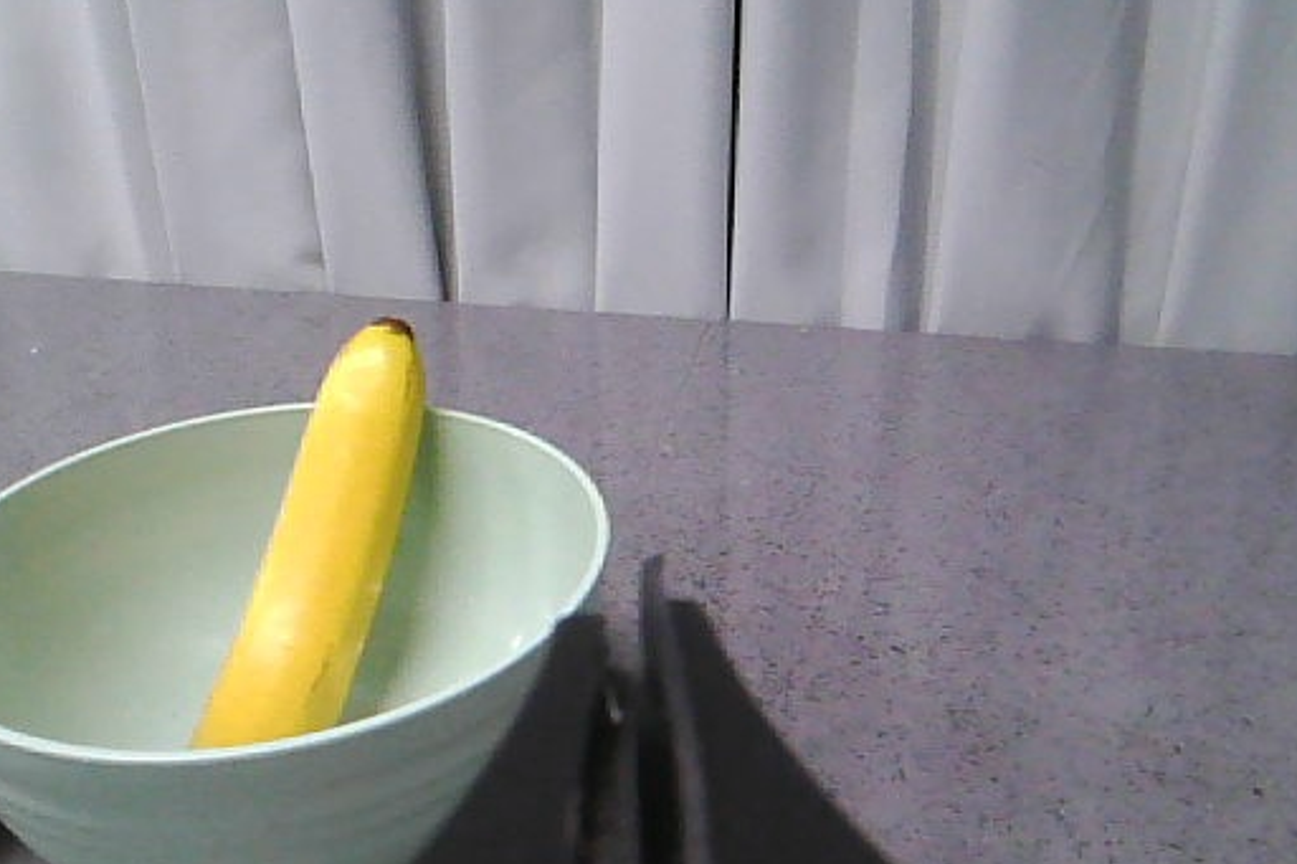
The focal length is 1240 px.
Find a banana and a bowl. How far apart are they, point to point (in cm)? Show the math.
Banana: at (282, 685), depth ≈ 39.0 cm
Bowl: at (69, 619), depth ≈ 41.2 cm
Difference across the image ≈ 7.7 cm
Depth difference = 41.2 - 39.0 = 2.2 cm
Distance = sqrt(difference across the image^2 + depth difference^2) = sqrt(7.7^2 + 2.2^2) = 8.0 cm
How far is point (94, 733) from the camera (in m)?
0.399
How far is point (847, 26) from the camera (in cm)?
75.4
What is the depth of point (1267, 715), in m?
0.445
